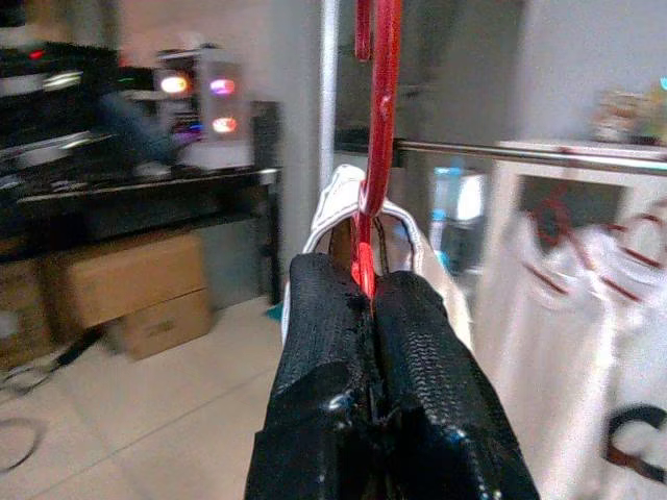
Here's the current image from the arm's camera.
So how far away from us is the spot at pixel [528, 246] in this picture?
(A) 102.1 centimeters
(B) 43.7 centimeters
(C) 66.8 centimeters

(C) 66.8 centimeters

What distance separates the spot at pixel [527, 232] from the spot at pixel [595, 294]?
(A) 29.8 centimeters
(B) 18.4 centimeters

(B) 18.4 centimeters

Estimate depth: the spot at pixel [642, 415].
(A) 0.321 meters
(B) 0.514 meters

(B) 0.514 meters

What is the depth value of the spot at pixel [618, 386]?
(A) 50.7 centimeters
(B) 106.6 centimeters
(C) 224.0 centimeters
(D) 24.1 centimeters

(A) 50.7 centimeters

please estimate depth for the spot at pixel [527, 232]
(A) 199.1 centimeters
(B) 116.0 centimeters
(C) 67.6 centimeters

(C) 67.6 centimeters

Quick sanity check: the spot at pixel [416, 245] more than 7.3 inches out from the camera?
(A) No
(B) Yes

(A) No

